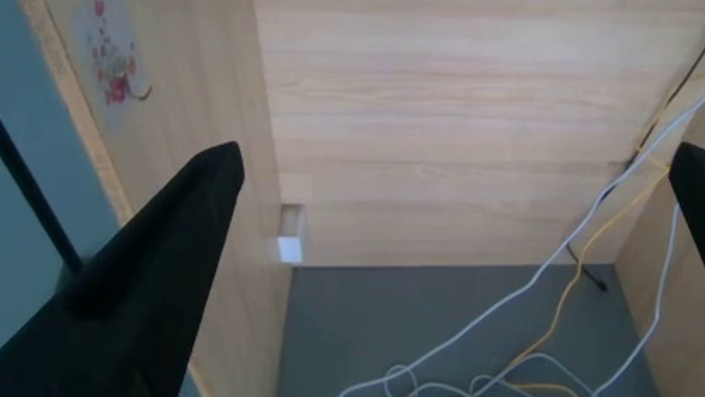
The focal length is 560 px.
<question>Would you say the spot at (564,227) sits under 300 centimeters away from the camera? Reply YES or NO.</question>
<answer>YES.</answer>
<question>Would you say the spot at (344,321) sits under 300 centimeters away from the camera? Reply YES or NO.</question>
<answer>YES.</answer>
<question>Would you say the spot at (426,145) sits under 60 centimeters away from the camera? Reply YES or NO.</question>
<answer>NO.</answer>
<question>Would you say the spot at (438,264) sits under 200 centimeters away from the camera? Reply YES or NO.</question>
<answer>YES.</answer>
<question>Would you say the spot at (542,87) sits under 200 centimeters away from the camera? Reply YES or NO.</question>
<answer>YES.</answer>
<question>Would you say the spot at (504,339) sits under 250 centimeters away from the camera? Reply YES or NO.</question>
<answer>YES.</answer>
